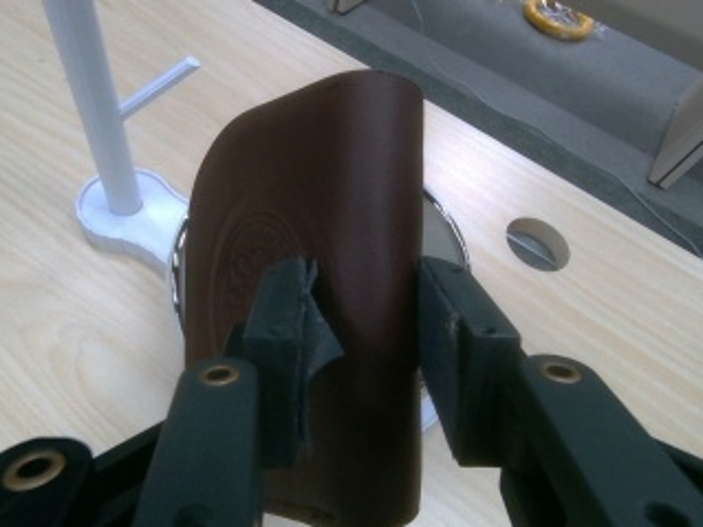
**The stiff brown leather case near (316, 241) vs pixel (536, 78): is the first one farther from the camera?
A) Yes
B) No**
B

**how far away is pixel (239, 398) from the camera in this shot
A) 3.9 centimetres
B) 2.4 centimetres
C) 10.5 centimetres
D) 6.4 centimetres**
D

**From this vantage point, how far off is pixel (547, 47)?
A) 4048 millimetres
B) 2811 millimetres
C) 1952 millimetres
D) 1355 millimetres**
C

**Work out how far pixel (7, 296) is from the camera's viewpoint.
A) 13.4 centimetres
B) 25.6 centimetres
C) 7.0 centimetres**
B

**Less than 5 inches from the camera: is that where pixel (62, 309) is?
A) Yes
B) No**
B

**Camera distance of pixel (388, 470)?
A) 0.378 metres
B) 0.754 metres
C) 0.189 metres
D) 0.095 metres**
D

